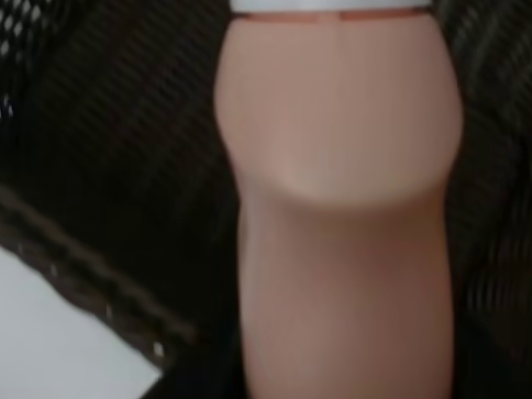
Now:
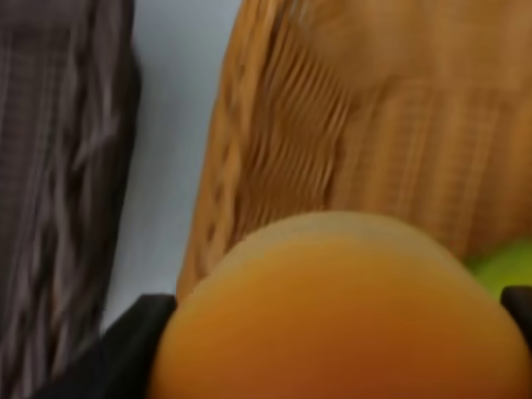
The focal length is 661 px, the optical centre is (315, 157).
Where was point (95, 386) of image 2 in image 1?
on the gripper
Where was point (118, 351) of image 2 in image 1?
on the gripper
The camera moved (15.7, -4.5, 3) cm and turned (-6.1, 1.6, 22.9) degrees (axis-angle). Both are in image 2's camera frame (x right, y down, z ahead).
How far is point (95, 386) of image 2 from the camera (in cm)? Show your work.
Match in image 1: it moves with the camera, so can't triangulate
Depth ≈ 9.5 cm
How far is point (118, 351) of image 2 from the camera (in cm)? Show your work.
Match in image 1: it moves with the camera, so can't triangulate
Depth ≈ 10.3 cm
